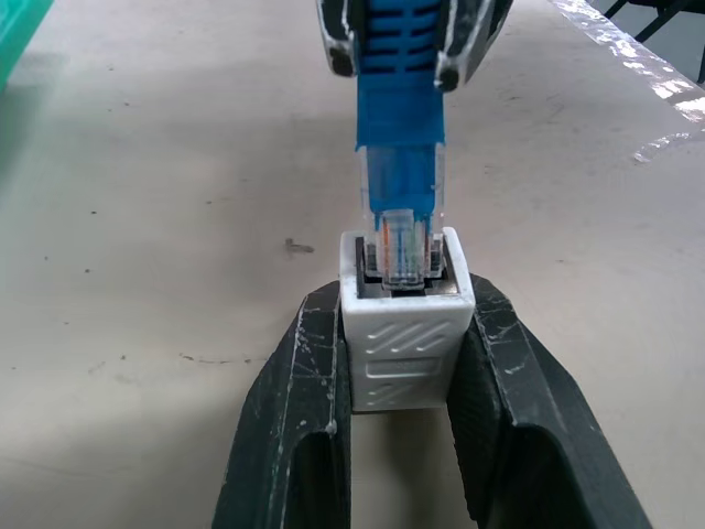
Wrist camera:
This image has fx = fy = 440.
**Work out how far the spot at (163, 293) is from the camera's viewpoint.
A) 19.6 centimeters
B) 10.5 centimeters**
B

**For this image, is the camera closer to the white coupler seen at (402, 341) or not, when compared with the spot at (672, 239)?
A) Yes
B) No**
A

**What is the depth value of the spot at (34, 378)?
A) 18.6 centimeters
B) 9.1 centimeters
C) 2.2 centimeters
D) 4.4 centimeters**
B

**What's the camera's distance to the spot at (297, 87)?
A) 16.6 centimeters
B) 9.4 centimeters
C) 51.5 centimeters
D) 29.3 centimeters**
A

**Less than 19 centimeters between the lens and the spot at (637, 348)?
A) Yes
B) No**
A

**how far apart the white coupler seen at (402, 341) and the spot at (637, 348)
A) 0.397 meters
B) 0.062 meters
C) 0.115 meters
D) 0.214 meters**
B

